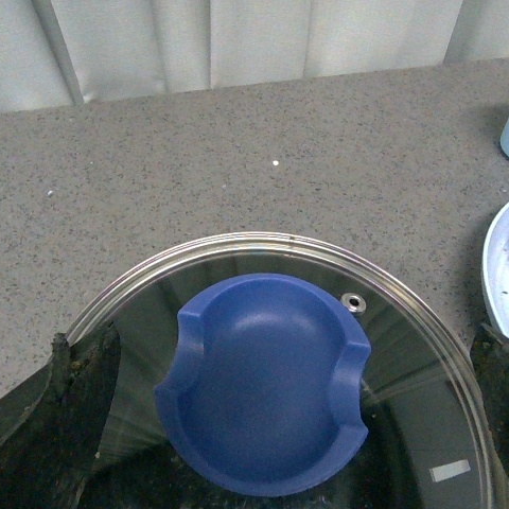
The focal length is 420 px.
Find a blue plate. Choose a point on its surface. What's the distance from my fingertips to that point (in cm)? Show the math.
Where the fingertips would meet: at (296, 338), depth ~ 10.2 cm
Blue plate: at (258, 405), depth ~ 10.9 cm
Ahead = object depth - fingertip depth = 10.9 - 10.2 = 0.7 cm
Right of the fingertips ~ -0.9 cm
Down from the fingertips ~ 1.9 cm
Total distance = sqrt(ahead**2 + right**2 + down**2) = sqrt(0.7**2 + (-0.9)**2 + 1.9**2) = 2.2 cm
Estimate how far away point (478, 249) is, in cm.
30.9
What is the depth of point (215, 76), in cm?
41.4
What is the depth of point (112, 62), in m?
0.38
